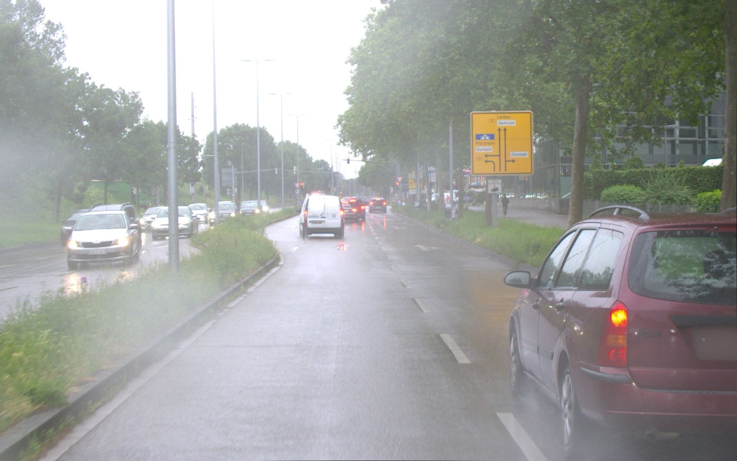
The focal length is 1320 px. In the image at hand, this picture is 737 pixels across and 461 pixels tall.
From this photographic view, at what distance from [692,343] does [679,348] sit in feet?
0.27

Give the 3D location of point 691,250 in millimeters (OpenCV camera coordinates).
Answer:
(1631, 122, 6588)

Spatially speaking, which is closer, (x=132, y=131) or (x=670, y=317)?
(x=670, y=317)

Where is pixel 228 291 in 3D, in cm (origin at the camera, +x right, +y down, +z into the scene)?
(-209, 99, 2002)

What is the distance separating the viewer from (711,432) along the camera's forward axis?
21.2ft

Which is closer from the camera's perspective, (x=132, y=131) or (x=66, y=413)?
(x=66, y=413)

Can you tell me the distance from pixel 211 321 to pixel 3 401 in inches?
328

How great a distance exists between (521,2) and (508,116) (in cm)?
2104

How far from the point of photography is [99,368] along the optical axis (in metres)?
10.5

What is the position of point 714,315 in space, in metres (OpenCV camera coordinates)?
(1.73, 0.44, 6.53)

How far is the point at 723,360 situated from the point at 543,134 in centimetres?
4899

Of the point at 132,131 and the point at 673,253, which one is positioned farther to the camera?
the point at 132,131

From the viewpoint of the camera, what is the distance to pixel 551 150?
54.9 m

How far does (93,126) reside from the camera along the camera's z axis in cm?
7596

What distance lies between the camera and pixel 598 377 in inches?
270

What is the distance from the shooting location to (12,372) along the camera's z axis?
913 cm

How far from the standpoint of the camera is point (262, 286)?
2325 cm

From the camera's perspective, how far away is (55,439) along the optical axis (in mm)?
8201

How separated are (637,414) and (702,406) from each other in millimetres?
321

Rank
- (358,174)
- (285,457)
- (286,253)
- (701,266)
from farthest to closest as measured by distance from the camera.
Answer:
1. (358,174)
2. (286,253)
3. (285,457)
4. (701,266)

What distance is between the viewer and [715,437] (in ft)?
21.2

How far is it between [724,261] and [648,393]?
0.76 metres

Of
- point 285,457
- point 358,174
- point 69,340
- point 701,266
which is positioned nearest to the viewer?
point 701,266
